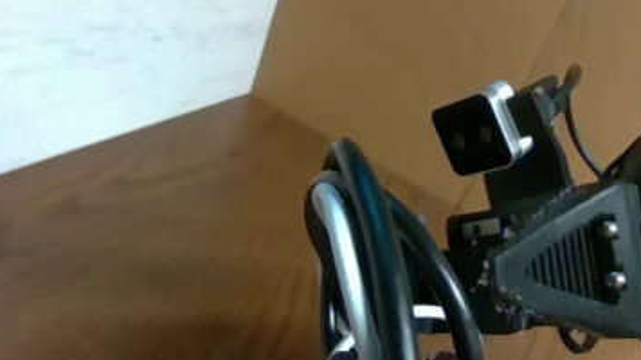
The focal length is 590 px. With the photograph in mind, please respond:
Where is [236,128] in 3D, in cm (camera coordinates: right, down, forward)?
(-12.4, -7.9, 92.5)

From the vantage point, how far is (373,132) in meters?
0.962

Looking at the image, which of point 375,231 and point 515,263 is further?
point 515,263

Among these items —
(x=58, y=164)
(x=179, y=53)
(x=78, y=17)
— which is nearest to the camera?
(x=78, y=17)

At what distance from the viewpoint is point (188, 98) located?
34.84 inches

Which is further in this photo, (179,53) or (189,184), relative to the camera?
(179,53)

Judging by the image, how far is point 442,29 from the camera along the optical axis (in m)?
0.857

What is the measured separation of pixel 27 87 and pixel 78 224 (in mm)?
144

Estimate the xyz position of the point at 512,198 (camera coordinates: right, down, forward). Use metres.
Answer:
(0.105, 0.010, 0.309)

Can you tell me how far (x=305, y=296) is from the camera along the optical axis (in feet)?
2.094

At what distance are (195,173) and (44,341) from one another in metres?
0.319

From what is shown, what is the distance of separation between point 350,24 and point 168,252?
1.569 ft

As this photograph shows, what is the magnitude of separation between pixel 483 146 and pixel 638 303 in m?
0.109

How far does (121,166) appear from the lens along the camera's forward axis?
731mm

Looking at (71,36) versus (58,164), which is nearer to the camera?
(71,36)

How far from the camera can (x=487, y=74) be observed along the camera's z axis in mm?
849

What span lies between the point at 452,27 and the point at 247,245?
0.441 m

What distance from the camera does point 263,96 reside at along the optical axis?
1.037 metres

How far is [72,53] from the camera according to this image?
2.127 feet

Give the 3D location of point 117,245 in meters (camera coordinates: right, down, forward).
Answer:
(-0.198, 0.065, 0.611)

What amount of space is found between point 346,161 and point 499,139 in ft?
0.686

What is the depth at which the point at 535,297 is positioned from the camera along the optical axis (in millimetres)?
211

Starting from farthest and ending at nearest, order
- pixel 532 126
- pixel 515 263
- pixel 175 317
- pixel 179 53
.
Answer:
pixel 179 53 > pixel 175 317 > pixel 532 126 > pixel 515 263
